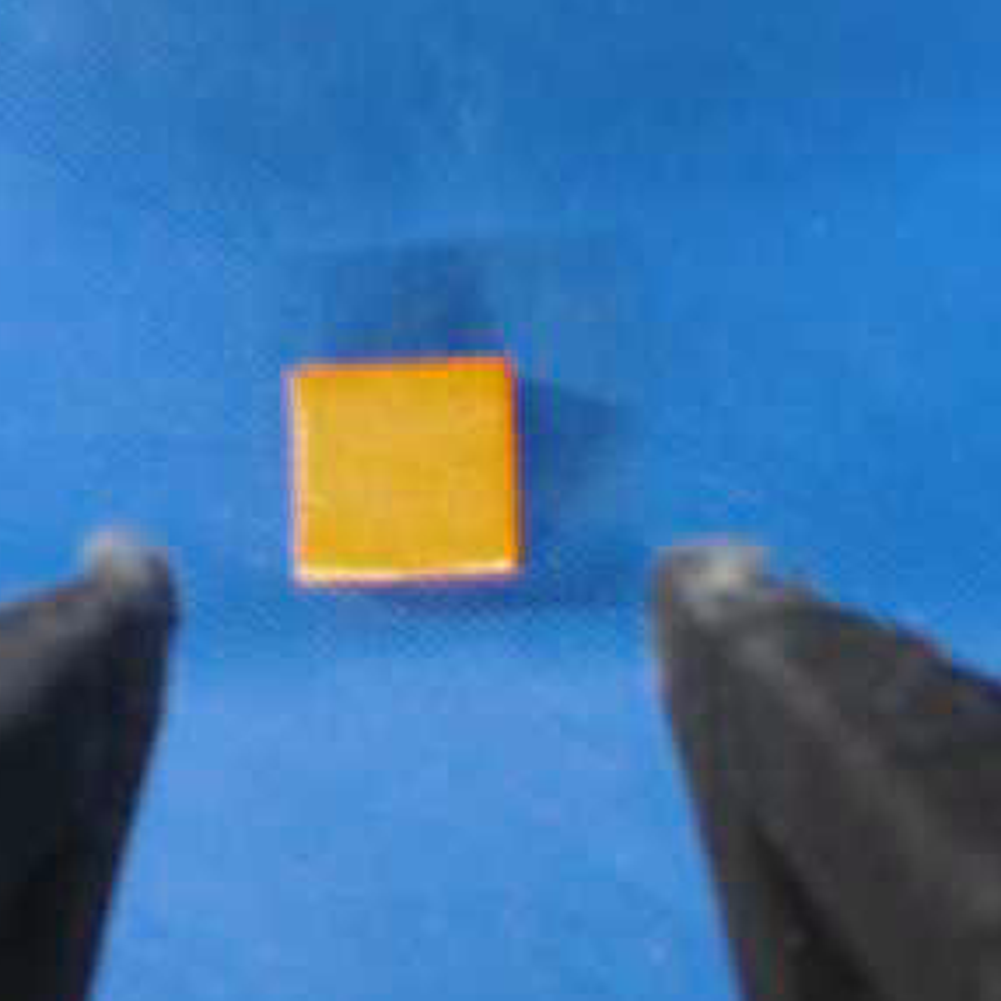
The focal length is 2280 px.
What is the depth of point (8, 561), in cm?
28.6
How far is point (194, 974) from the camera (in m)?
0.285
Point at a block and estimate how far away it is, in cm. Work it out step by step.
Location: (404, 446)
Edges: (291, 476), (515, 466)
Span in the image = sqrt((515 - 291)**2 + (476 - 466)**2) = 224 px
Physical span ~ 2.6 cm
Distance = focal length * physical span / span in the image = 2280 * 2.6 / 224 = 26.5 cm
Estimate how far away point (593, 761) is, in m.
0.284
